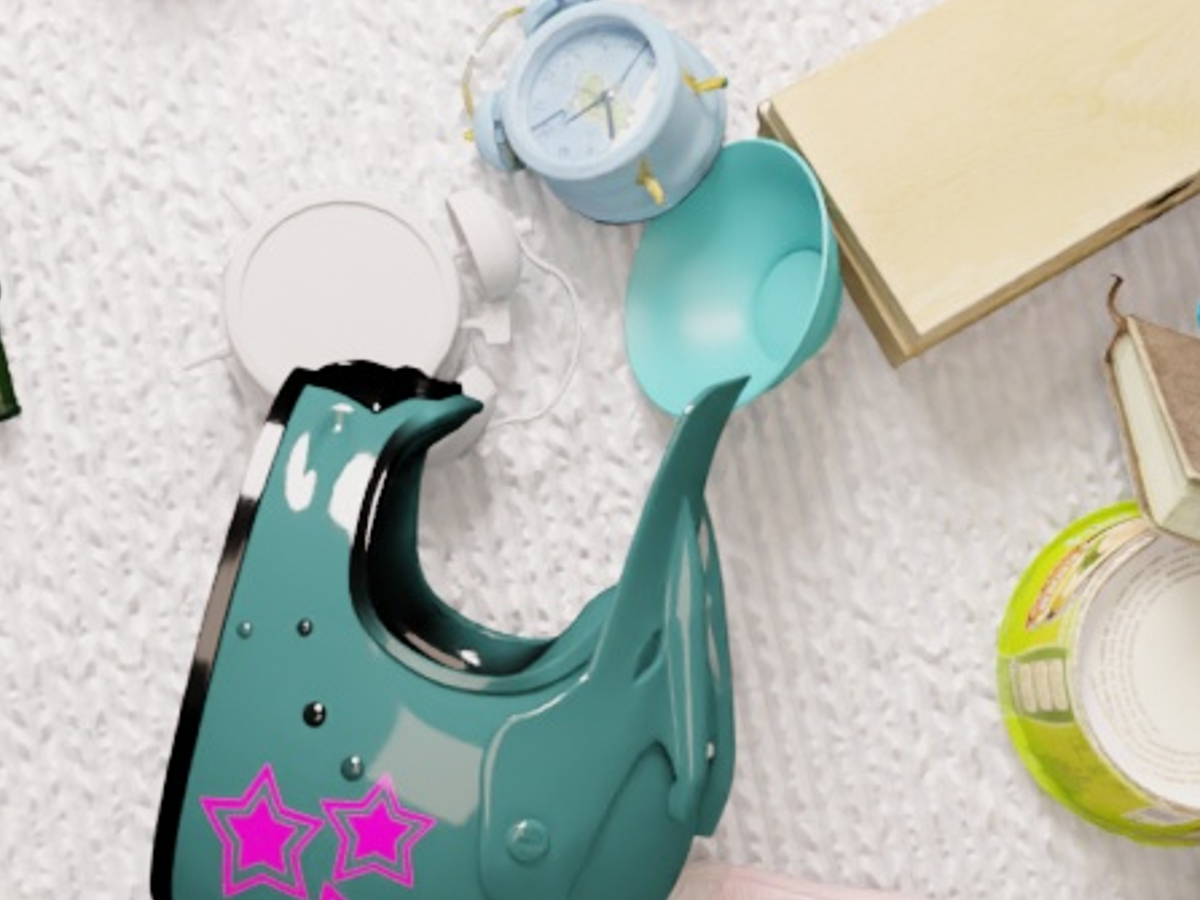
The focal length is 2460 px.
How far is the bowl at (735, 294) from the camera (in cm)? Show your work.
Endpoints: (740, 140), (740, 405)
True size ≈ 11.2 cm
Size in the image = 405 − 140 = 265 px
Distance from the camera = focal length × true size / size in the image = 2460 × 11.2 / 265 = 104.0 cm
